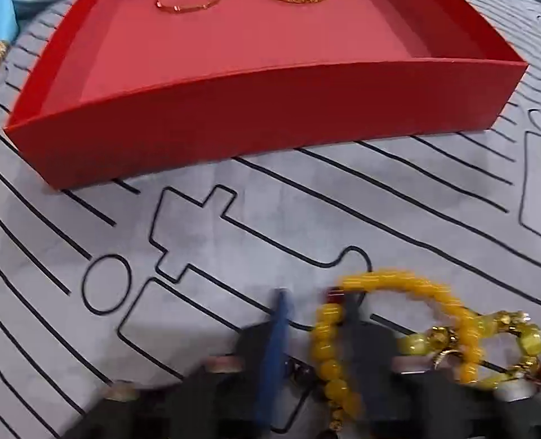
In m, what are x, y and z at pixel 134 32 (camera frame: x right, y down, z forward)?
(-0.107, -0.138, 0.220)

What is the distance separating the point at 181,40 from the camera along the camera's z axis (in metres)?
0.208

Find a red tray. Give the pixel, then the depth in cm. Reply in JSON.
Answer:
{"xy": [260, 113], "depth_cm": 13.6}

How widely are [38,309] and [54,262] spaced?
0.078 ft

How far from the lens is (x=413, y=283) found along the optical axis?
0.126 meters

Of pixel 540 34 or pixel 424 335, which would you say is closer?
pixel 424 335

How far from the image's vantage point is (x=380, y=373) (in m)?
0.078

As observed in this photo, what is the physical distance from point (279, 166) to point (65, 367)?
5.17 inches

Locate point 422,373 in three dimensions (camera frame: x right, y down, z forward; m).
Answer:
(0.035, 0.037, 0.071)

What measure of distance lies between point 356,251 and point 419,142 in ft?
0.232

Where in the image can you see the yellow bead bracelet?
(406, 288)

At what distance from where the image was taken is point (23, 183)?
16.0 cm

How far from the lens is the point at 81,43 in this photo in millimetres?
187

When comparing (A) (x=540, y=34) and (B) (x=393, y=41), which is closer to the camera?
(B) (x=393, y=41)

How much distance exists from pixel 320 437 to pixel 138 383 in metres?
0.069

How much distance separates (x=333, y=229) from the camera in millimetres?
142

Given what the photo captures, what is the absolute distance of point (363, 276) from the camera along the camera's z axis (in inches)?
5.10

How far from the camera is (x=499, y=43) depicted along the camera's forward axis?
0.435ft

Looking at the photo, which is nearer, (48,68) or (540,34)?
(48,68)
